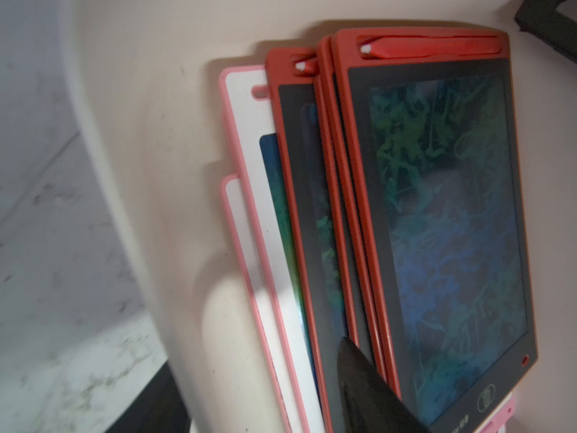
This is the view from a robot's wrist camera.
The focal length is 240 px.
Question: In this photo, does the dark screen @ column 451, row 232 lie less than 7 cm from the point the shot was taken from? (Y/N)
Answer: N

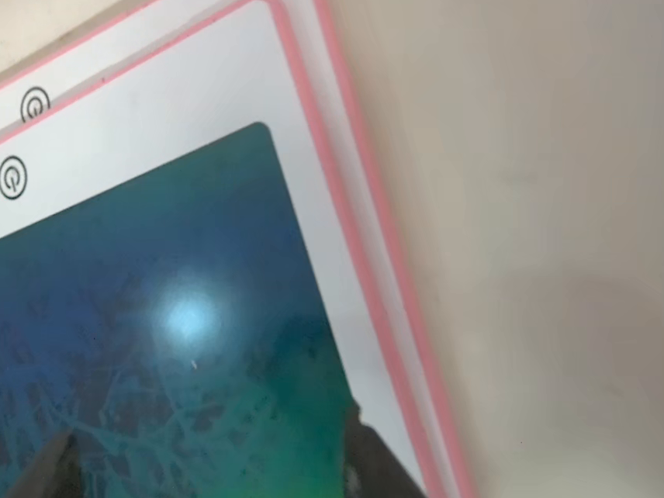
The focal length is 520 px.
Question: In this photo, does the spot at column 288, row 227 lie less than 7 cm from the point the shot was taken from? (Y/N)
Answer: N

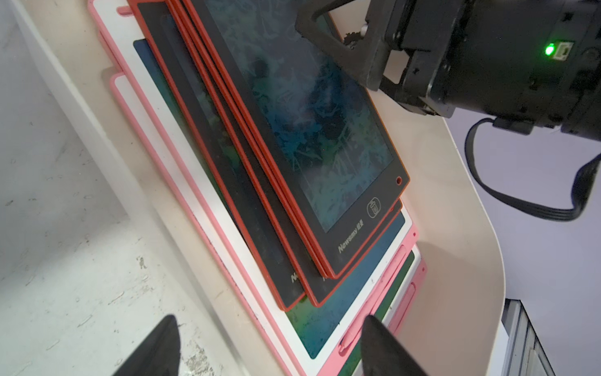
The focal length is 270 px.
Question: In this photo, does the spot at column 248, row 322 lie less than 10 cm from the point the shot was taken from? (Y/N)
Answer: N

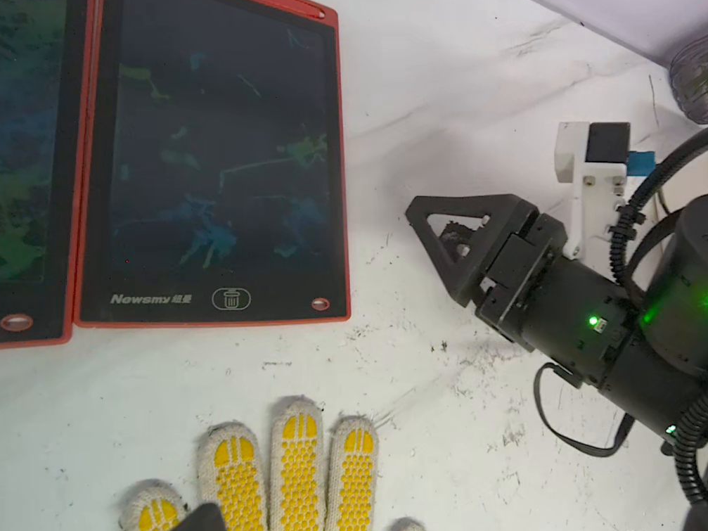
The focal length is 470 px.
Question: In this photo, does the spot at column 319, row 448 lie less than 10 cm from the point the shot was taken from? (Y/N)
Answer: N

